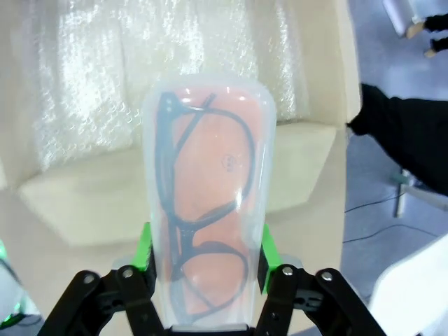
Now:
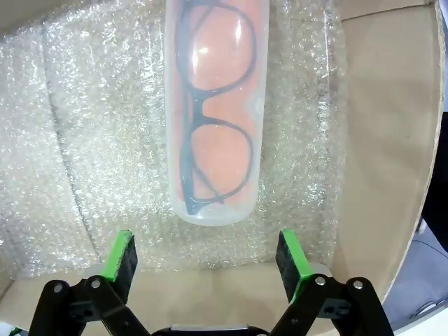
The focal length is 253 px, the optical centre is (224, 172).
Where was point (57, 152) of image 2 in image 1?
[118, 47]
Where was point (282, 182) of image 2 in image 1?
[264, 60]
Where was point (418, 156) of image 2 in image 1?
[328, 10]
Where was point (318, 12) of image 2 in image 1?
out of view
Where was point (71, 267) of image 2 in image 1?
[106, 149]
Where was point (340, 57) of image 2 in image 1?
out of view
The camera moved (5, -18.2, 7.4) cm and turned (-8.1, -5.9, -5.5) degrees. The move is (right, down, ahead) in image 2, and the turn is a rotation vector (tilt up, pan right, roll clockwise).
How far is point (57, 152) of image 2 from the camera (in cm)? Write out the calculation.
In image 1: (118, 47)
Lens distortion: too large to triangulate
Depth: about 17.5 cm
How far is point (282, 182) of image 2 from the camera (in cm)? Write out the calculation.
In image 1: (264, 60)
Lens distortion: too large to triangulate
Depth: about 19.0 cm
